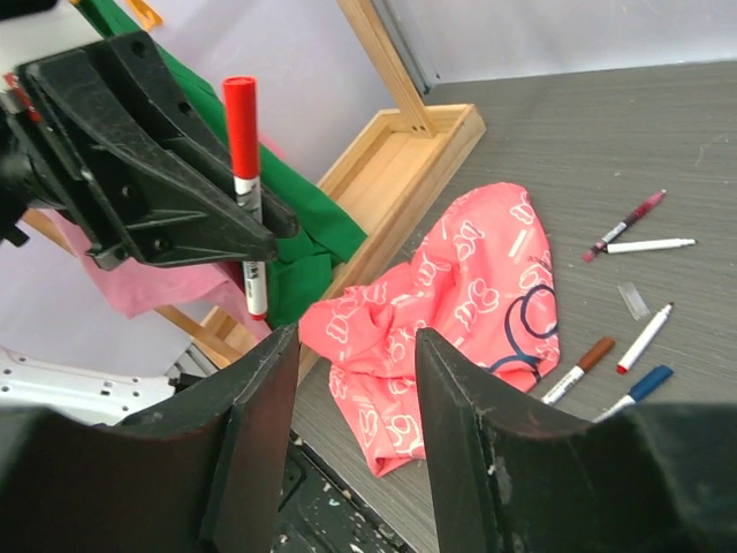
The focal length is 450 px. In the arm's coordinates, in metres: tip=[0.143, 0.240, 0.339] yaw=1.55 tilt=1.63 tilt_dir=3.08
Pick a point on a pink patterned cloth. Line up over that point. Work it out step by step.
Pink patterned cloth: pixel (461, 311)
Spot straight below the gripper: below the picture
Gap right in the picture ≈ -0.037 m
Gap up in the picture ≈ 0.227 m
Picture right, in the arm's axes = (cos(yaw), sin(yaw)) = (cos(1.55), sin(1.55)) = (0.021, 1.000)
Picture up, in the arm's axes = (-sin(yaw), cos(yaw)) = (-1.000, 0.021)
Move = gap right · picture right + gap up · picture up = -0.037 · (0.021, 1.000) + 0.227 · (-1.000, 0.021) = (-0.228, -0.032) m
Target = tip + move = (0.143, 0.240) + (-0.228, -0.032) = (-0.085, 0.208) m
Distance to move = √((-0.228)² + (-0.032)²) = 0.230 m
Lined up before the move (within 0.02 m)? 0.230 ≥ 0.02, so no
